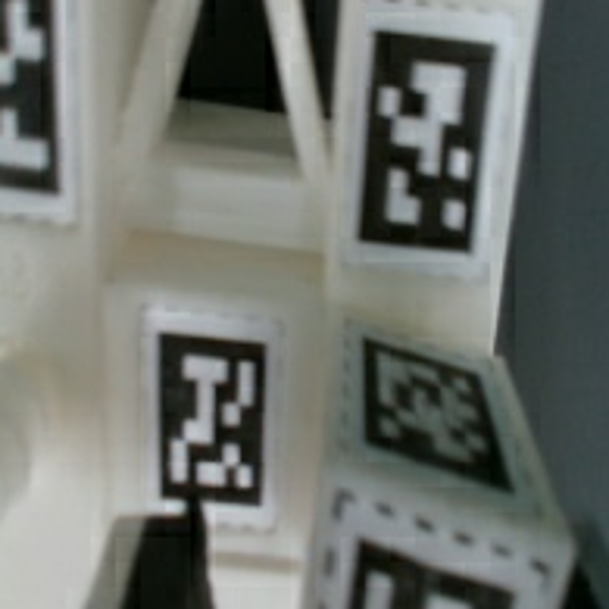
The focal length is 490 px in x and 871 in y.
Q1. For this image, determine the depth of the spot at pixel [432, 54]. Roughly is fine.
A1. Roughly 9 centimeters from the viewpoint.

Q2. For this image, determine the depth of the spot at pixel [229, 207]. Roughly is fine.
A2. Roughly 11 centimeters from the viewpoint.

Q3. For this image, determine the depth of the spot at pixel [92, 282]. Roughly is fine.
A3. Roughly 10 centimeters from the viewpoint.

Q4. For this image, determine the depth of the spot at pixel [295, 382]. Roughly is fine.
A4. Roughly 10 centimeters from the viewpoint.

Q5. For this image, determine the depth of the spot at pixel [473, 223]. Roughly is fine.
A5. Roughly 9 centimeters from the viewpoint.

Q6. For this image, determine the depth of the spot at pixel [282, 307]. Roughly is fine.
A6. Roughly 9 centimeters from the viewpoint.

